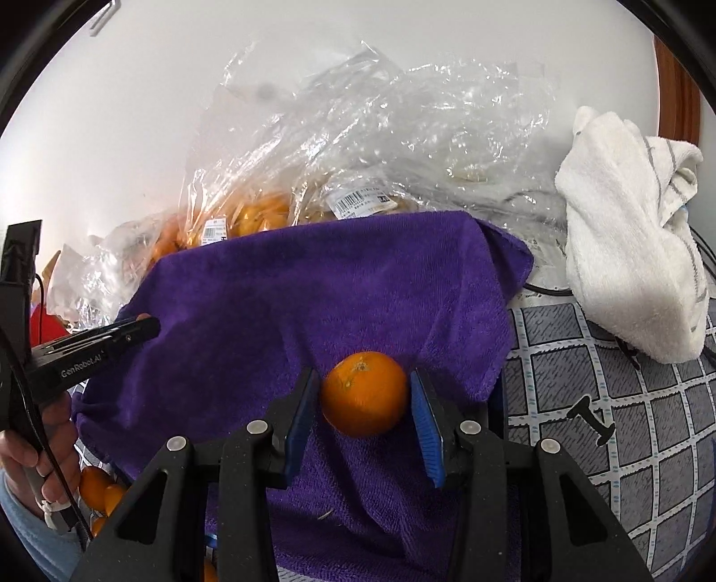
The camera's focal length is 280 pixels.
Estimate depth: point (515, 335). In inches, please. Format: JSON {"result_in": 5.6}
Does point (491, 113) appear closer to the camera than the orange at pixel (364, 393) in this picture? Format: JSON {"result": false}
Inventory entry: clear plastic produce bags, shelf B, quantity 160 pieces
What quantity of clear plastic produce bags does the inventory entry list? The entry lists 160 pieces.
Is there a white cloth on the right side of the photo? Yes, there is.
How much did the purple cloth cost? Can't tell from the photo.
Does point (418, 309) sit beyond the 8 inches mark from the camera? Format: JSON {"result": false}
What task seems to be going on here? Someone seems to be using hand-held grippers to handle oranges around a purple cloth.
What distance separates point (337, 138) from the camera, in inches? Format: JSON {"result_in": 9.4}
